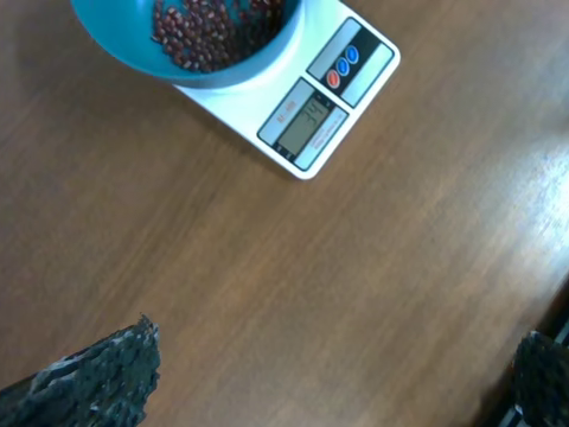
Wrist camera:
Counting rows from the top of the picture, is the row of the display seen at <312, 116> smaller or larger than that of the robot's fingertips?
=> Smaller
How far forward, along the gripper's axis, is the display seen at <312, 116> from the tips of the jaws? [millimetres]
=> 279
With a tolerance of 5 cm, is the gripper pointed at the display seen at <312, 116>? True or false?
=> True
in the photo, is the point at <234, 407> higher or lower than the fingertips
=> Lower
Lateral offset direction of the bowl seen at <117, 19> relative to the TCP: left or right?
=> left
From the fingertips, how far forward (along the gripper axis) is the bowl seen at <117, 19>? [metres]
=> 0.258
